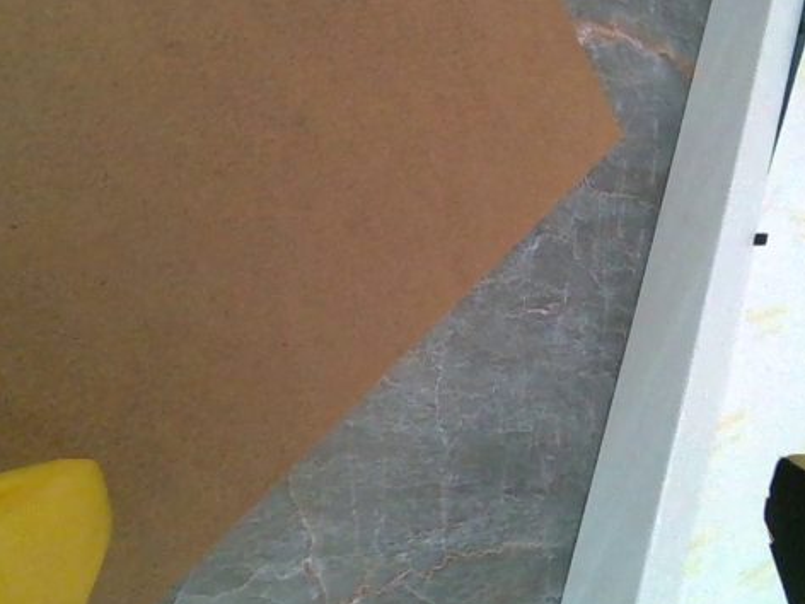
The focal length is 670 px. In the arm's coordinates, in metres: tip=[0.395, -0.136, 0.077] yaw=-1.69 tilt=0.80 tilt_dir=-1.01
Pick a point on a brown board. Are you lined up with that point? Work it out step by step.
Brown board: at (239, 96)
Going straight down, the gripper lands at: (254, 413)
Offset right in the picture ≈ -0.003 m
Offset up in the picture ≈ 0.068 m
Picture right, in the arm's axes = (cos(yaw), sin(yaw)) = (cos(-1.69), sin(-1.69)) = (-0.119, -0.993)
Picture up, in the arm's axes = (-sin(yaw), cos(yaw)) = (0.993, -0.119)
Move = offset right × picture right + offset up × picture up = -0.003 × (-0.119, -0.993) + 0.068 × (0.993, -0.119) = (0.068, -0.005) m
New position = tip + move = (0.395, -0.136) + (0.068, -0.005) = (0.463, -0.141) m
Length of the move = √(0.068² + (-0.005)²) = 0.068 m
Lined up (within 0.02 m)? 0.068 ≥ 0.02, so no
